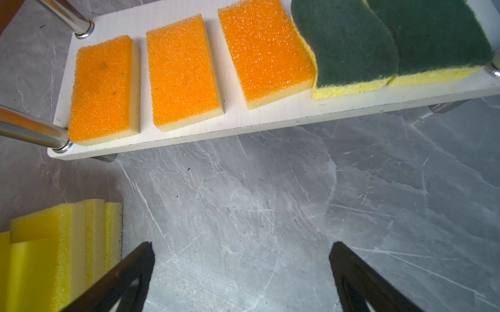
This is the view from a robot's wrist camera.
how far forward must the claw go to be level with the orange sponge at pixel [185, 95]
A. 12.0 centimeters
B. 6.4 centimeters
A. 12.0 centimeters
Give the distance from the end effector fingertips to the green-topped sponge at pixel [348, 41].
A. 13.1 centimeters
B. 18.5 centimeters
B. 18.5 centimeters
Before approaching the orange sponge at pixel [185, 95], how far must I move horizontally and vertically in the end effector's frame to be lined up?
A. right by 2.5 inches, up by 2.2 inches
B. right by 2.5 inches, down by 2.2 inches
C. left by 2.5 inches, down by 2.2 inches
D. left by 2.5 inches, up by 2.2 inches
D. left by 2.5 inches, up by 2.2 inches
